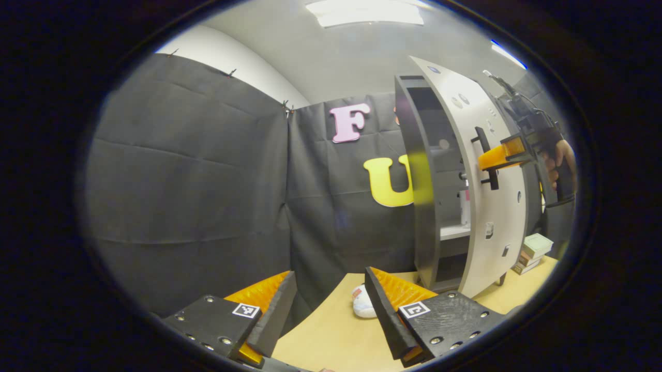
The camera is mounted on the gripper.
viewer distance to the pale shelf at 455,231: 41.6 cm
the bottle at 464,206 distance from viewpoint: 41.6 cm
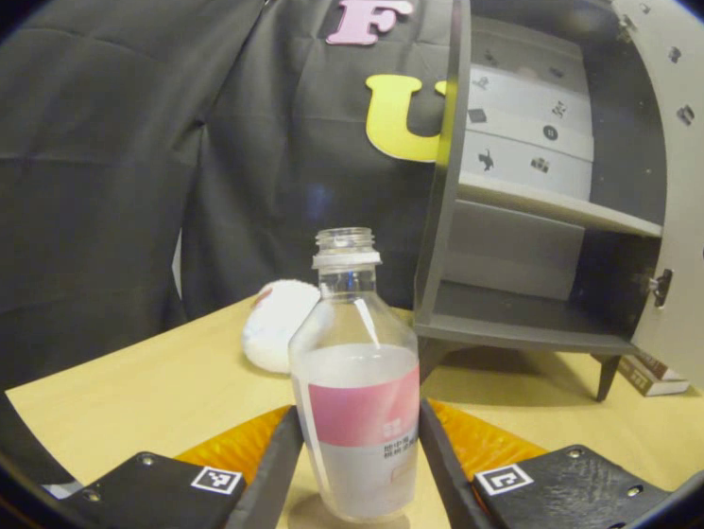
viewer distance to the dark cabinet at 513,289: 60.6 cm
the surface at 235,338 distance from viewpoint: 56.0 cm
